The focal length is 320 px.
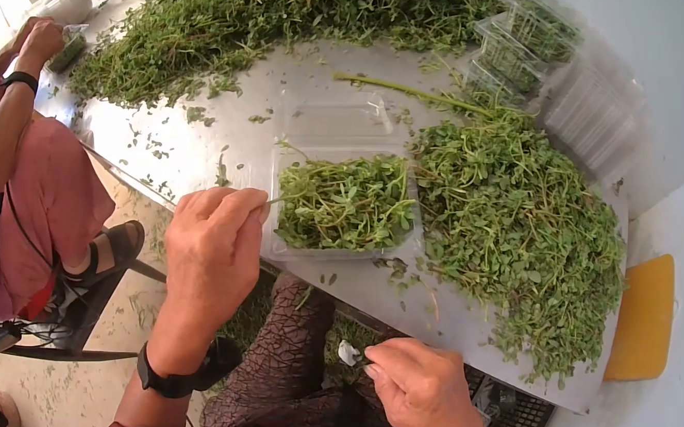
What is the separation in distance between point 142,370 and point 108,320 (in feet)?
3.200

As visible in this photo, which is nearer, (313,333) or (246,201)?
(246,201)

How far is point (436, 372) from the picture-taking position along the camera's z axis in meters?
0.214

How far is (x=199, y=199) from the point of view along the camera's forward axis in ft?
0.708

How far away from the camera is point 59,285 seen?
0.489 m

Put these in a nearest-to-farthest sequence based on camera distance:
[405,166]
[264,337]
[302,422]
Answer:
[405,166] < [302,422] < [264,337]

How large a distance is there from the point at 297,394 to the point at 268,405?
1.89 inches

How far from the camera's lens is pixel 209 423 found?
14.72 inches

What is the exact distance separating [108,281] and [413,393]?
70.0 centimetres

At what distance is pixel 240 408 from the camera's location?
37.3 centimetres

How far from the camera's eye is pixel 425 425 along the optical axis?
0.208m

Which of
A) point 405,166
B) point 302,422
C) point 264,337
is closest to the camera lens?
point 405,166

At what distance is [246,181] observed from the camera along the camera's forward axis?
32.0cm

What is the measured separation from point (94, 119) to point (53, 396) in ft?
3.896

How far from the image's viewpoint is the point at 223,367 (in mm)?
261

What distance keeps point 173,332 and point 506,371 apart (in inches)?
12.51

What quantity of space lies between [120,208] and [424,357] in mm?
1227

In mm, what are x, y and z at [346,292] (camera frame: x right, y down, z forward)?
(5, 74, 291)

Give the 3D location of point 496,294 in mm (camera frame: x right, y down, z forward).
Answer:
(161, 80, 291)

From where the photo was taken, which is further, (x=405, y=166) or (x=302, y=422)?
(x=302, y=422)

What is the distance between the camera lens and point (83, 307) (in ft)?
1.744

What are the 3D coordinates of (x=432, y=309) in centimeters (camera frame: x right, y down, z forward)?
(8.9, 9.0, 28.5)
